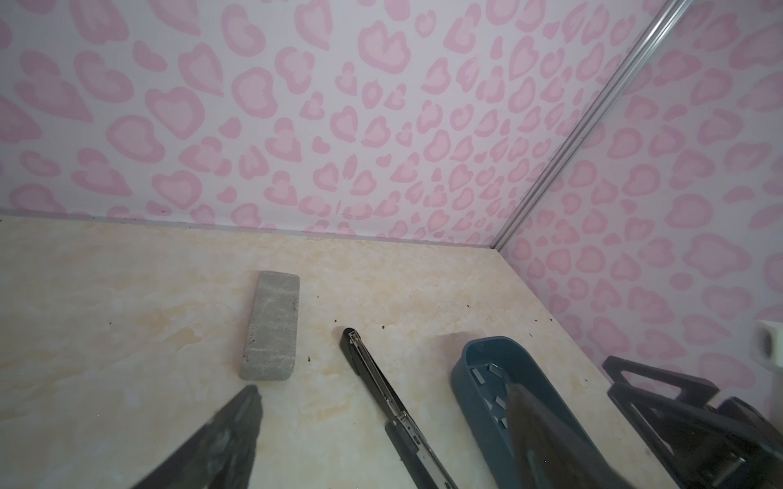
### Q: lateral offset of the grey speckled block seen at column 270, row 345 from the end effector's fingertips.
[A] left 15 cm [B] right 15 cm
A

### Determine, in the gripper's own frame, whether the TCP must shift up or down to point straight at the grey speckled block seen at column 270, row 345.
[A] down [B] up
A

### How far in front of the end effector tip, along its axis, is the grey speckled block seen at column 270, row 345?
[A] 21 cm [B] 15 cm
A

